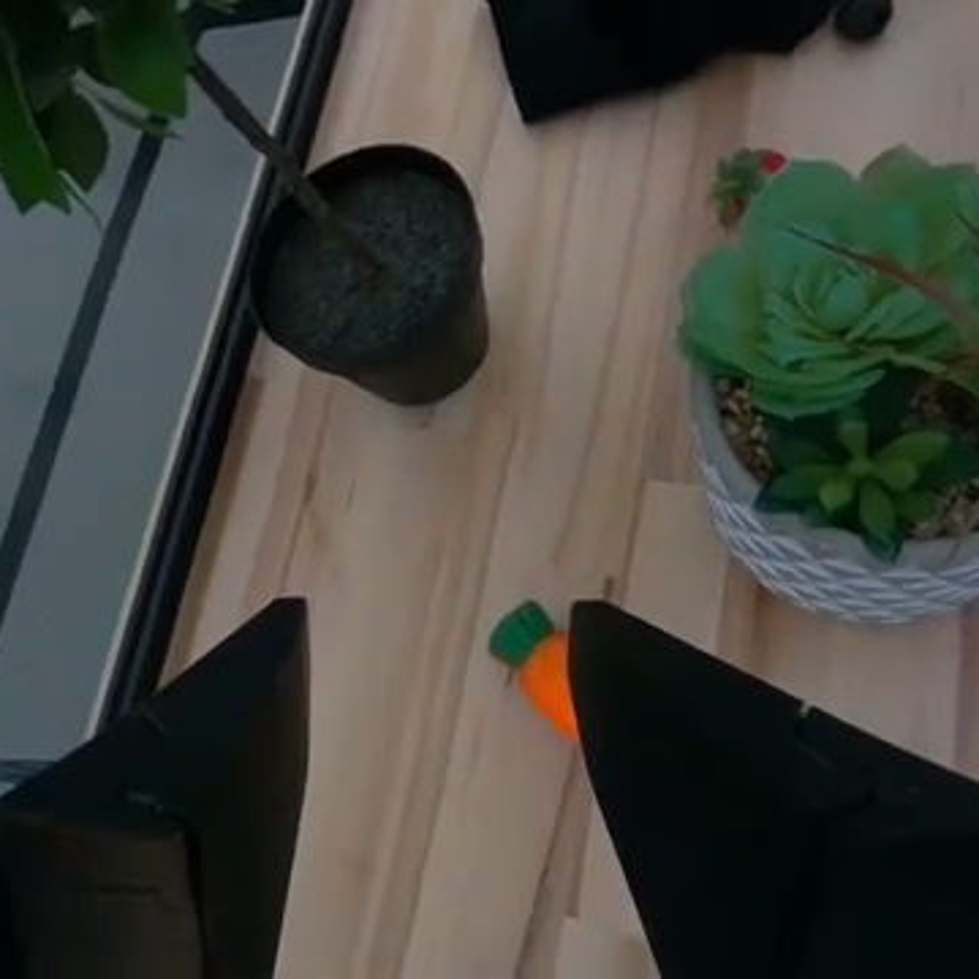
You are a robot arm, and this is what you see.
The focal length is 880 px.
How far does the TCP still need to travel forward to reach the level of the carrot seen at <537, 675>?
0.244m
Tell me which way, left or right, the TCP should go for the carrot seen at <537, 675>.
Right
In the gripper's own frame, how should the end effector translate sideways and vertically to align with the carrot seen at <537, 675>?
Right by 0.065m / down by 0.152m
